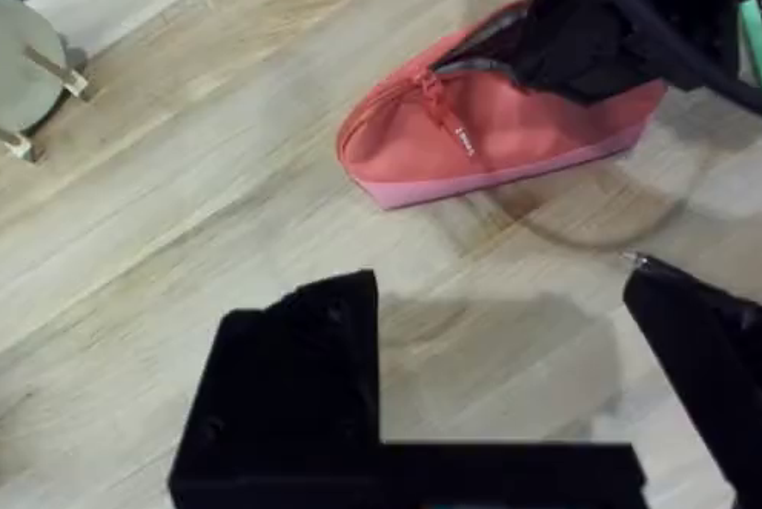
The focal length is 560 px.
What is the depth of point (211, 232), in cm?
44.4
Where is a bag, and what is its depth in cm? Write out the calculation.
Pixel: (449, 133)
Edge pixels: (475, 26), (517, 179)
Apparent size = √((517 − 475)² + (179 − 26)²) = 159 px
Real size ≈ 11.0 cm
Depth = focal length × real size / apparent size = 560 × 11.0 / 159 = 38.7 cm
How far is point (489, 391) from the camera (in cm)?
39.9
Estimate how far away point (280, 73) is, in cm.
46.1
